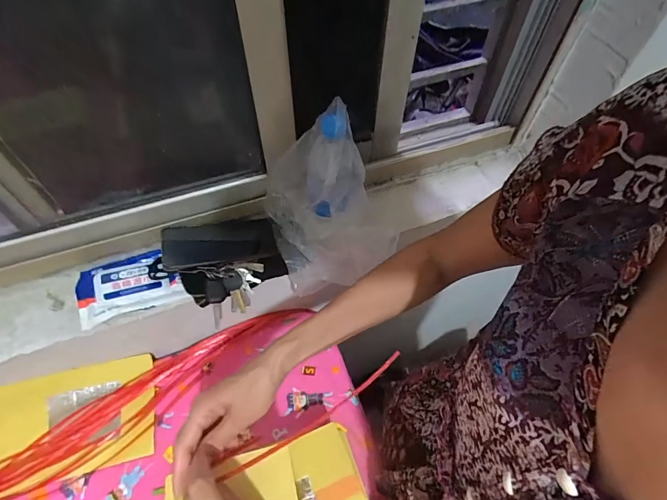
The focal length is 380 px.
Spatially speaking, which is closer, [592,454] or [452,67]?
[592,454]

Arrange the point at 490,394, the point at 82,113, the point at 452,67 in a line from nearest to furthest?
the point at 490,394, the point at 452,67, the point at 82,113

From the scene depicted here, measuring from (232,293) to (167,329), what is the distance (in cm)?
15.3

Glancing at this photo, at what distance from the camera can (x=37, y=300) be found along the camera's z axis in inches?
23.09

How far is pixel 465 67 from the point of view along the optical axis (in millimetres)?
738

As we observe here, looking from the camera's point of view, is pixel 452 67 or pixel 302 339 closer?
pixel 302 339

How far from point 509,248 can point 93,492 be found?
2.161 ft

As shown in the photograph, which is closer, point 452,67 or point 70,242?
point 70,242

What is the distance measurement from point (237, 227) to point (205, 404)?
0.34 m

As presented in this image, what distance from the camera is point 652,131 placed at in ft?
0.68

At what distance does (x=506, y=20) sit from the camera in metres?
0.66

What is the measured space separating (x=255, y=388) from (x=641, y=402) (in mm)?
309

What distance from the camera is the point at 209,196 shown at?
58.2cm

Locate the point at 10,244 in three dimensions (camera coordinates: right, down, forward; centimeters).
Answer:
(-44.7, -0.8, 53.0)

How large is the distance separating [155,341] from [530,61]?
0.78 m

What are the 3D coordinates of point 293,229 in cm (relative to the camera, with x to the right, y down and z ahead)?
(-6.1, -3.1, 58.6)

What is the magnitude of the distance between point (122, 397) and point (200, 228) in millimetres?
304

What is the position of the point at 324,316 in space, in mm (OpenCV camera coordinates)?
(-9, 73, 418)

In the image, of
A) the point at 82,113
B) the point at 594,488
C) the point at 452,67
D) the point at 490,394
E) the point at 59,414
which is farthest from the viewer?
the point at 82,113

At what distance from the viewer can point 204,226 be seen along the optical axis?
622 millimetres

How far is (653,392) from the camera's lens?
0.532 feet

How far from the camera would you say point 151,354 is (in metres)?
0.67

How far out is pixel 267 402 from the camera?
1.255ft
